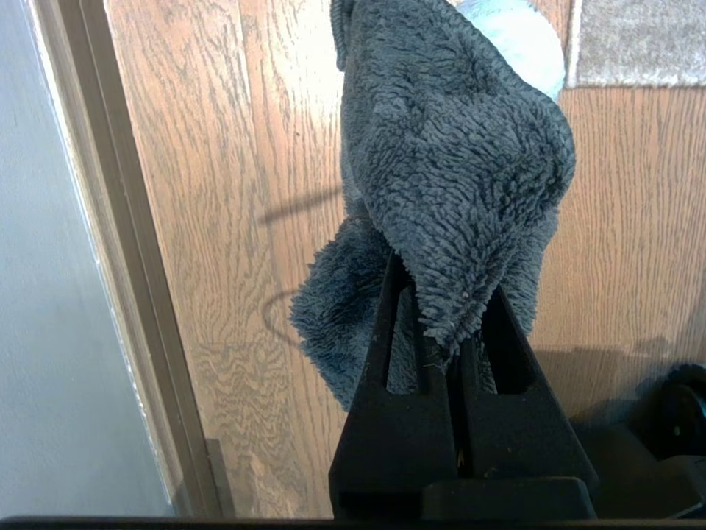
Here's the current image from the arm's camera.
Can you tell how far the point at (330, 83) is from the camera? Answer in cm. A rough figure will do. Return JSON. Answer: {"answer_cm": 44}
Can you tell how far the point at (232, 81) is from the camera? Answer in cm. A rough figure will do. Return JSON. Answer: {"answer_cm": 45}
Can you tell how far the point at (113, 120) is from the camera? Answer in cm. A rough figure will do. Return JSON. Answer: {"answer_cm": 45}
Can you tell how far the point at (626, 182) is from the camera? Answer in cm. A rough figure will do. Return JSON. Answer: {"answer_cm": 44}
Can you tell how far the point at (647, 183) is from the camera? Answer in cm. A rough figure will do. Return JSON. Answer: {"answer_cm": 44}
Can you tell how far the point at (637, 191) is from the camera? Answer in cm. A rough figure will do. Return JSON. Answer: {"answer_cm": 45}
